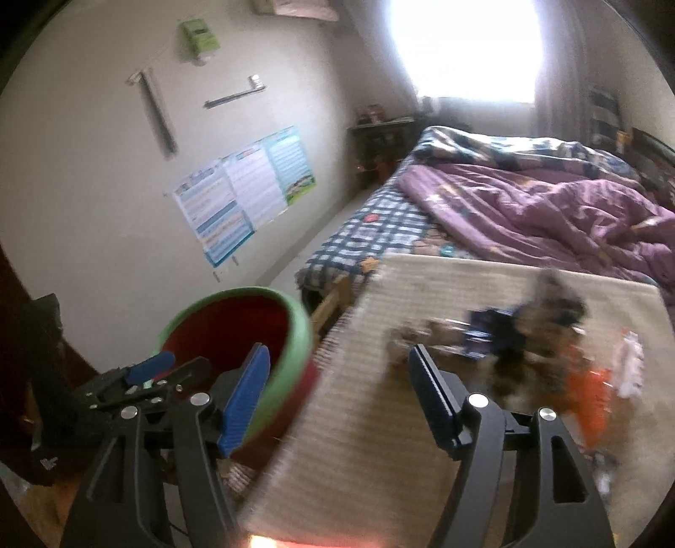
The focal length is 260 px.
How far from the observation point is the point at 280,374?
0.706ft

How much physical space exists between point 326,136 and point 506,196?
69.04 inches

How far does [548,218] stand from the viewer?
69.5 centimetres

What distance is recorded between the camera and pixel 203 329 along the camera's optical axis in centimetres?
36.2

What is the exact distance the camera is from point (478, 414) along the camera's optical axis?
6.7 cm

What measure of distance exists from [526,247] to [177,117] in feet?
5.83

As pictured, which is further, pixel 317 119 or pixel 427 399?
pixel 317 119

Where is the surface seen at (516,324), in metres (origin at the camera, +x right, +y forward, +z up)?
(0.144, 0.172, -0.032)

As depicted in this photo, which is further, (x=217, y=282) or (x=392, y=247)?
(x=217, y=282)

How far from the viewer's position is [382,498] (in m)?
0.17

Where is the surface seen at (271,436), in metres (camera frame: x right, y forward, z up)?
(-0.066, 0.223, -0.151)

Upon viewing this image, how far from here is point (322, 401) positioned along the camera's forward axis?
0.836 ft

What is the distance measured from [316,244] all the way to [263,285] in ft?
1.82

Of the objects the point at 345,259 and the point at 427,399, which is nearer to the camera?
the point at 427,399

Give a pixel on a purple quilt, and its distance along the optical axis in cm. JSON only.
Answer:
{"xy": [548, 210], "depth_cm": 69.1}

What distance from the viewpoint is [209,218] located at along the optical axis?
138.1cm

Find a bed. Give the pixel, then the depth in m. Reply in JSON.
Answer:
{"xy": [484, 210], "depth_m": 0.948}

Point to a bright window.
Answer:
(464,46)

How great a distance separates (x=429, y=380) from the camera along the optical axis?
0.302 feet

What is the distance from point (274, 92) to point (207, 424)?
6.993 ft
